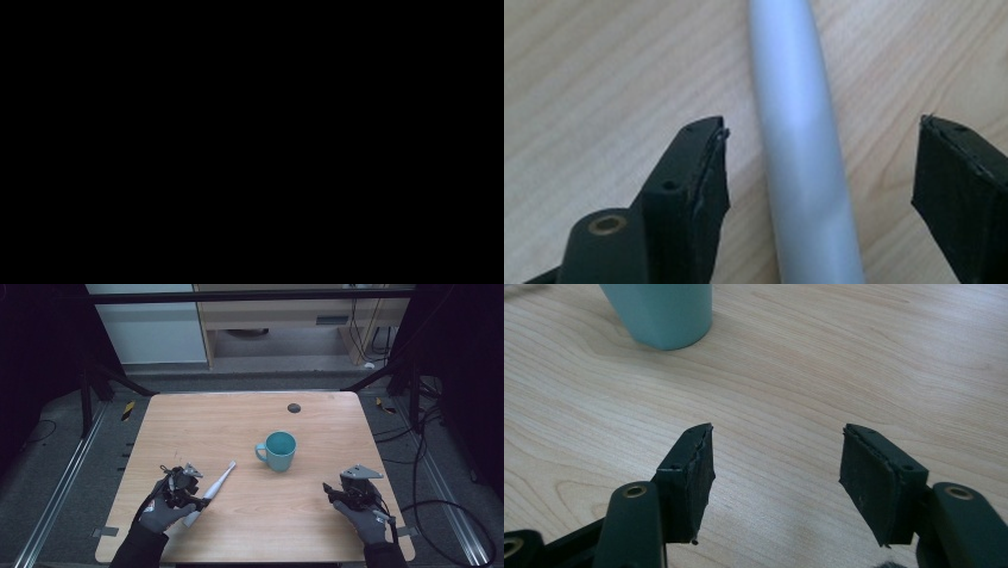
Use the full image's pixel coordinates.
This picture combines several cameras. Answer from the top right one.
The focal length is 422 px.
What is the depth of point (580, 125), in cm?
14.6
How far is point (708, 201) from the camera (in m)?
0.08
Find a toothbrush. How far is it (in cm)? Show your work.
Pixel: (803, 155)
Edges: (762, 131), (834, 121)
Apparent span = √((834 − 762)² + (131 − 121)²) = 73 px
Actual span ≈ 2.3 cm
Depth = focal length × actual span ÷ apparent span = 422 × 2.3 ÷ 73 = 13.3 cm
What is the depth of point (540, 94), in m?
0.15
